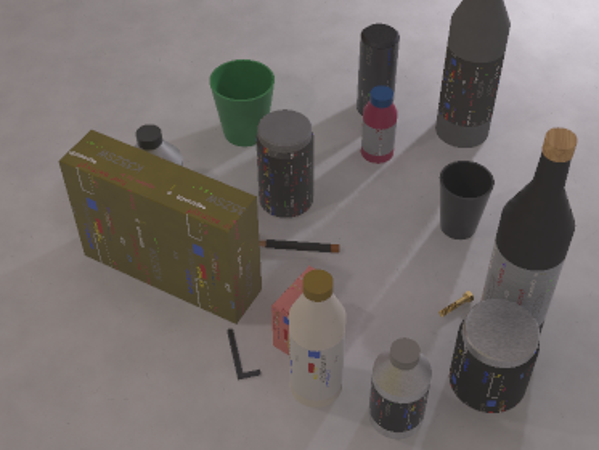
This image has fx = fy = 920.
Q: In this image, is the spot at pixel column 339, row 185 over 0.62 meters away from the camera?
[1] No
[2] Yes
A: 2
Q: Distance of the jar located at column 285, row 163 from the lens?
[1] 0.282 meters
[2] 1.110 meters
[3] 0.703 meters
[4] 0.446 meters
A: 2
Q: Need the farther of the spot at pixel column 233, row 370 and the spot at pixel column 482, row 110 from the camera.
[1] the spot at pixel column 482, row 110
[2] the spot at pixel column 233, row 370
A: 1
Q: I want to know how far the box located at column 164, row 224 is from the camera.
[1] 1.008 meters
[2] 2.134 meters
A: 1
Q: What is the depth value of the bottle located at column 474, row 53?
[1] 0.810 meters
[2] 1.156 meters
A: 2
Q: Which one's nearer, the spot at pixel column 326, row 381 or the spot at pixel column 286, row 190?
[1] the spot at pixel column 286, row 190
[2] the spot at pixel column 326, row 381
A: 2
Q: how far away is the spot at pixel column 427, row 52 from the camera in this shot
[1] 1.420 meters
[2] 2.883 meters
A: 1
